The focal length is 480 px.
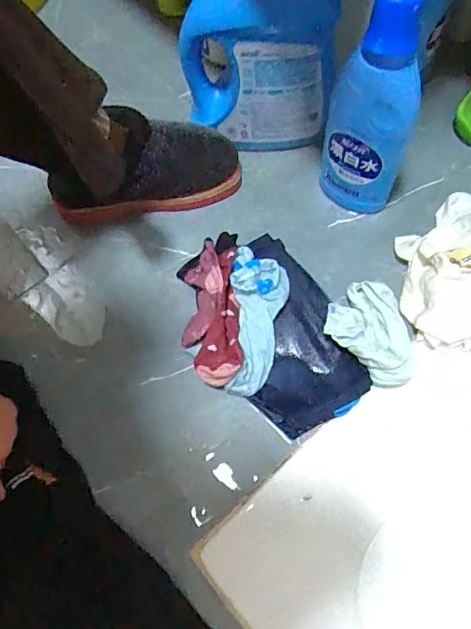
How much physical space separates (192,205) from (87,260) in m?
0.150

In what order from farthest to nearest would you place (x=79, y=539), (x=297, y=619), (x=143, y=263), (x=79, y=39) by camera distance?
(x=79, y=39) > (x=143, y=263) > (x=79, y=539) > (x=297, y=619)

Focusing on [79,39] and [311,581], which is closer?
[311,581]

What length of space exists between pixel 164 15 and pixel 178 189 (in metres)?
0.302

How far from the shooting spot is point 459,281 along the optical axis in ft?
1.653

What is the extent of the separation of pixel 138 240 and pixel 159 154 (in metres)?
0.109

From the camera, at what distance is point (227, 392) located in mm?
520

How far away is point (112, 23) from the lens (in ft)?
2.381

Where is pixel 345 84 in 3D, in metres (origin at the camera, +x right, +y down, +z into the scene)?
(0.104, -0.218, 0.455)

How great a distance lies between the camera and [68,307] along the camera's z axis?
1.978ft

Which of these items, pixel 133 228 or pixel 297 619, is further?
pixel 133 228

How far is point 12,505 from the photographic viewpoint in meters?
0.505

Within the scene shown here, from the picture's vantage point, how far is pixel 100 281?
0.602 m

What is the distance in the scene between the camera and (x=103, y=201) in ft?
1.929

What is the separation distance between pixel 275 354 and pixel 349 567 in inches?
8.55

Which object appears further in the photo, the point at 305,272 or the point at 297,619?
the point at 305,272

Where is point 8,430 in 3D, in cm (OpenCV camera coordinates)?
(-21.6, 11.1, 45.8)

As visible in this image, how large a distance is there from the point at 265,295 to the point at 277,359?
7.1 cm

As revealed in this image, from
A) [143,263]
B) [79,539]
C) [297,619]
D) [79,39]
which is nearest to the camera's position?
[297,619]

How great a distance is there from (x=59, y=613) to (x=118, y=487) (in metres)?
0.128

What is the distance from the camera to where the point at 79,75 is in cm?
42.0

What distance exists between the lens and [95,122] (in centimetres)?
46.2

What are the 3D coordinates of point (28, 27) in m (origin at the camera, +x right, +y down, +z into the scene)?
(-0.156, -0.217, 0.364)
